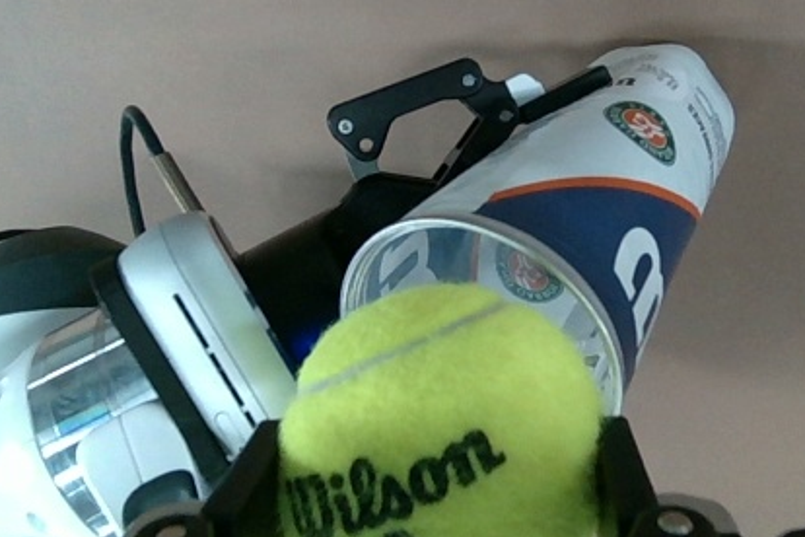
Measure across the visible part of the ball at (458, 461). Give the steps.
Actual size ≈ 5.5 cm
Edge pixels: (282, 461), (594, 461)
Size in pixels = 594 - 282 = 312 px
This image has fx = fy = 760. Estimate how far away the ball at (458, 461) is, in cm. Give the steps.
Distance = focal length · actual size / size in pixels = 760 · 5.5 / 312 = 13.4 cm
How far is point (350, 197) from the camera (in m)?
0.271
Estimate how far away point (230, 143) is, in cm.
48.1
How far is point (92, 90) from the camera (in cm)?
50.5
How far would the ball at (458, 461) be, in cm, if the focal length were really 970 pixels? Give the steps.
Distance = focal length · actual size / size in pixels = 970 · 5.5 / 312 = 17.1 cm
